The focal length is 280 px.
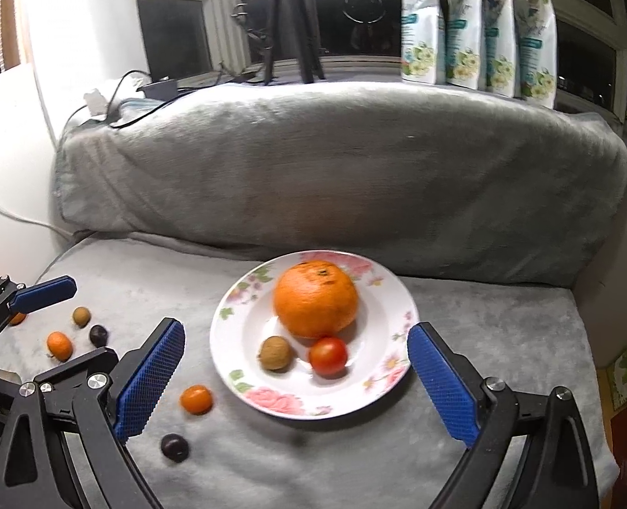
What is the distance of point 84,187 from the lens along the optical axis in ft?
1.196

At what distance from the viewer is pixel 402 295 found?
0.250m

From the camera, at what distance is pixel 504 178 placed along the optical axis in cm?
20.8

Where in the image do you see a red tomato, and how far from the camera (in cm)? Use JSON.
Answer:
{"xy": [328, 356], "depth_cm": 21.1}

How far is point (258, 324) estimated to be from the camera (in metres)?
0.265

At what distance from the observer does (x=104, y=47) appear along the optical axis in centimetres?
36.1

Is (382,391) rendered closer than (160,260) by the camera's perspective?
Yes

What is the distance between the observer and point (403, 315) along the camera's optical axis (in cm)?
23.8

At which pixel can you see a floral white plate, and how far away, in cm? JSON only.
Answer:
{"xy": [389, 370], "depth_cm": 20.0}

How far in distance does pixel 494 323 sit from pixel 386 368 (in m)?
0.133

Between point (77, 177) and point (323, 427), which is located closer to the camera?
point (323, 427)

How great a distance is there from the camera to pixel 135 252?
1.243 ft

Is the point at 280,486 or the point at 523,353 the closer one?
the point at 280,486

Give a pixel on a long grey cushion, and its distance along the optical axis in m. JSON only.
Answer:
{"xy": [338, 175], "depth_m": 0.247}

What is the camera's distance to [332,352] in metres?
0.212

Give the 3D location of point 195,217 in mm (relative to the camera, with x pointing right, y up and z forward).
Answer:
(-144, 45, 324)

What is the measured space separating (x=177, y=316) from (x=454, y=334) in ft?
0.953

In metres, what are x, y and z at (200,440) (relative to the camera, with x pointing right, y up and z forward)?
(-0.089, -0.153, 0.180)

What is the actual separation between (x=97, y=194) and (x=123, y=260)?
0.136 m

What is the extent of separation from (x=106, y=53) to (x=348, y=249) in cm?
65.5

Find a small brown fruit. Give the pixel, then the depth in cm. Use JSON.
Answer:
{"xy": [275, 352], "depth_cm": 22.2}
